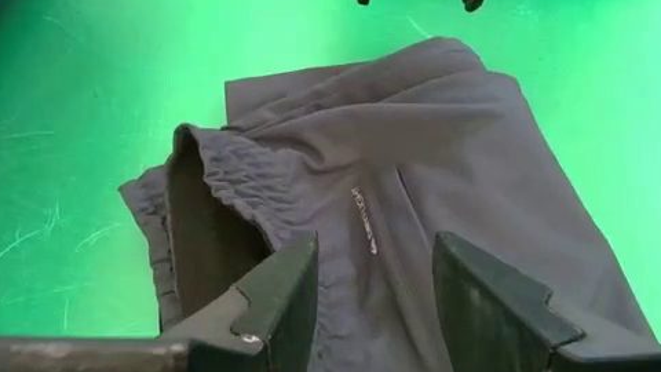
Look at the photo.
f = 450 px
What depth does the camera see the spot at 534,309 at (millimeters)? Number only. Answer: 67
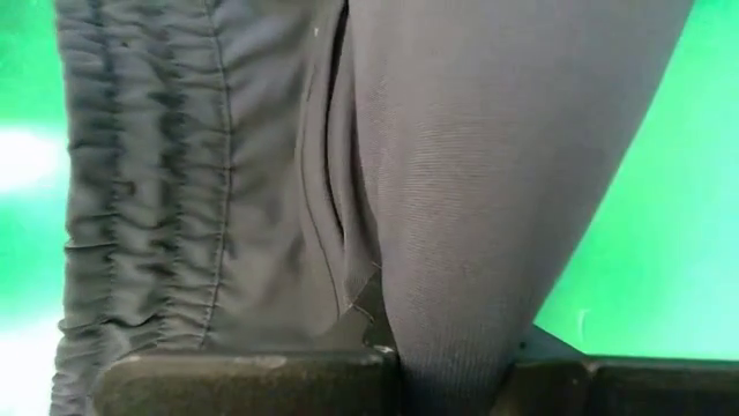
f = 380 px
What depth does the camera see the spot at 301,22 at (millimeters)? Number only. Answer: 182
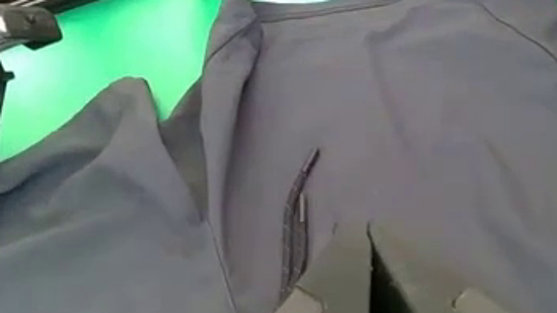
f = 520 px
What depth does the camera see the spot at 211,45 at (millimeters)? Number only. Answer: 396
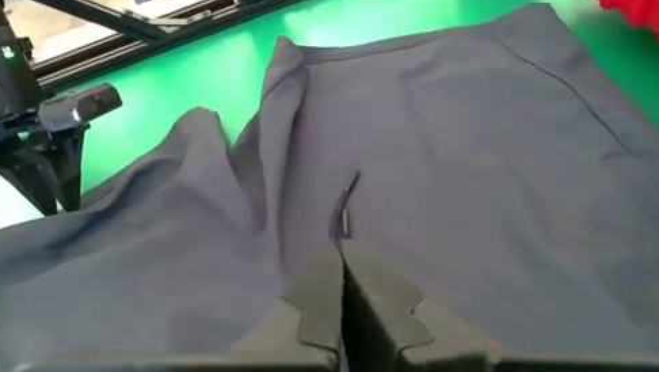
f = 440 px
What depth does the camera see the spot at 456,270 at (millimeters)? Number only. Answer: 273
